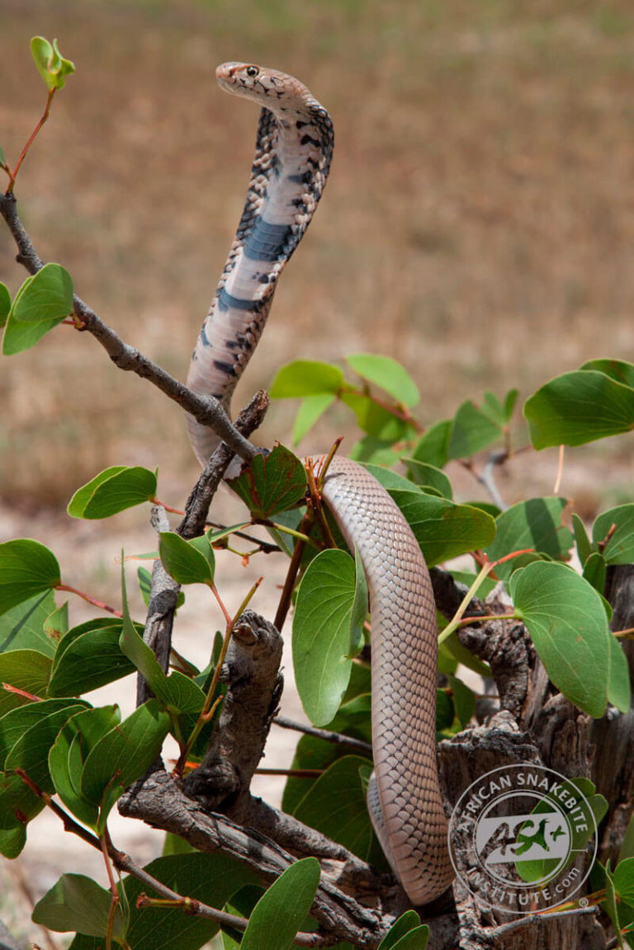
Can you estimate how long the branch located at [188, 529] is, in centimeters?
=> Best guess, 17.2 cm.
Quick check: width of the green leaf located at [324, 633], in centimeters?
=> About 3.0 cm across.
In the real world, how long is the green leaf located at [324, 633], in centimeters?
=> Looks like 8.6 cm.
Teleop here, how wide is the bare twig located at [538, 919] so I can set the jaws, in centimeters?
=> It measures about 0.5 cm.
